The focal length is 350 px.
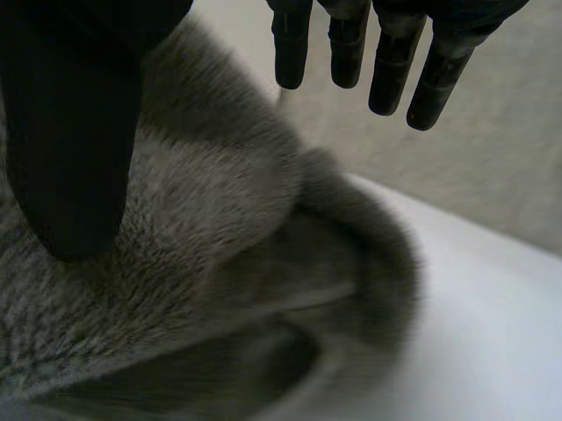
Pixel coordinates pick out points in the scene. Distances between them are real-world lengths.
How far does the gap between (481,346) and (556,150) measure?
330 mm

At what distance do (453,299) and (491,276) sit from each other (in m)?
0.087

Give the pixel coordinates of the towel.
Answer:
(203, 228)

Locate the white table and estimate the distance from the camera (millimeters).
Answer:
(492, 333), 303 millimeters

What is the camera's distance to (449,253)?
44.1 centimetres

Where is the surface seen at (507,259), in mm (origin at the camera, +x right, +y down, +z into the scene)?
(297, 67, 445)

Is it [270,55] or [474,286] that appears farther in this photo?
[270,55]

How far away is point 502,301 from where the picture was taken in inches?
13.94

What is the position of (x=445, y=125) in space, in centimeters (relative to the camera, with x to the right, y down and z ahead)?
(27.6, -13.5, 56.6)

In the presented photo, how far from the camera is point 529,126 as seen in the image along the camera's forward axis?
18.95 inches

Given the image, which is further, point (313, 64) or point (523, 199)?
point (313, 64)

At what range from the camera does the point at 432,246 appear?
0.454 metres

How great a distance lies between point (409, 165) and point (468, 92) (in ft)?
0.480

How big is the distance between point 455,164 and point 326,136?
28.4 cm

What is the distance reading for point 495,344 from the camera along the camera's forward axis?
11.42 inches

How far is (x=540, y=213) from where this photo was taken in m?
0.477

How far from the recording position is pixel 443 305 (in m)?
0.336

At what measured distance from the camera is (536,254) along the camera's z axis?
1.525 ft

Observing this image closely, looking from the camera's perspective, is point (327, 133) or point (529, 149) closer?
point (529, 149)
